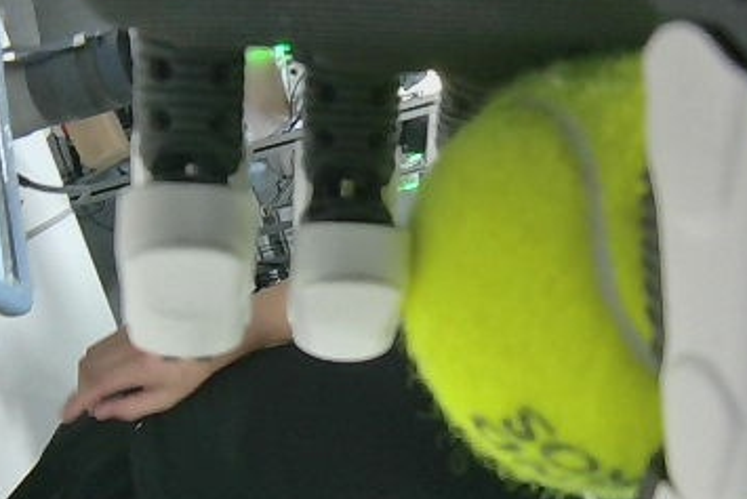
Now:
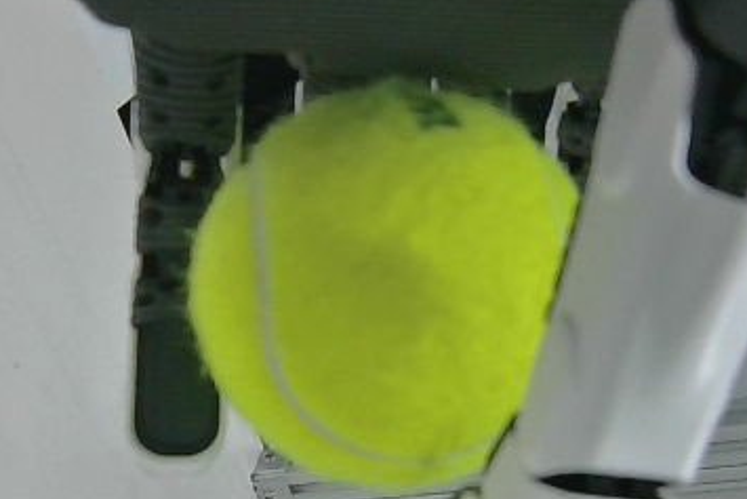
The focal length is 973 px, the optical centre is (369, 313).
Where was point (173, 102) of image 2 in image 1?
on the gripper
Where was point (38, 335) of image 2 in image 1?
out of view
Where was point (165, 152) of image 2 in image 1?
on the gripper
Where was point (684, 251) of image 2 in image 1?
moved
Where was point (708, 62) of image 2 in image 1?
on the gripper
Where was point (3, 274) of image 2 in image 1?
out of view
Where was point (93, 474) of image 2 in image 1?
out of view
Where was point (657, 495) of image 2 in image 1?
on the gripper
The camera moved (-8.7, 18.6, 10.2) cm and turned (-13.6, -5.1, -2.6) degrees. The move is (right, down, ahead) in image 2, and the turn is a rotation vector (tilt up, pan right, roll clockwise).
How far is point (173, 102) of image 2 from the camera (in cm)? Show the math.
Same point in image 1: it moves with the camera, so can't triangulate
Depth by eye ≈ 13.1 cm
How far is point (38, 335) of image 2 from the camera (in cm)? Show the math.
Same point in image 1: out of view, so can't triangulate
Depth by eye ≈ 47.9 cm
